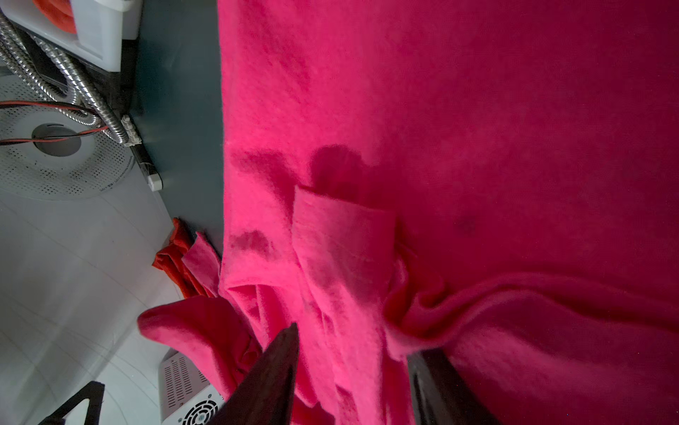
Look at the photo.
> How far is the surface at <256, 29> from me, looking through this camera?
8.3 centimetres
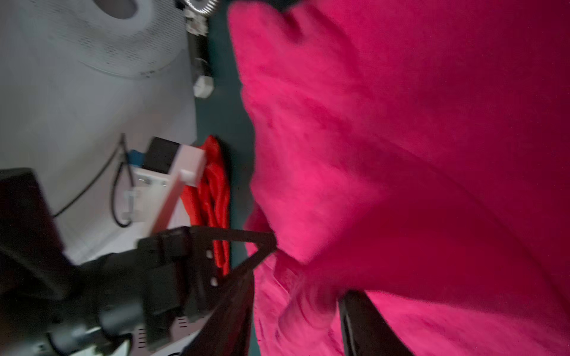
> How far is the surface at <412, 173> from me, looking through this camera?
10.6 centimetres
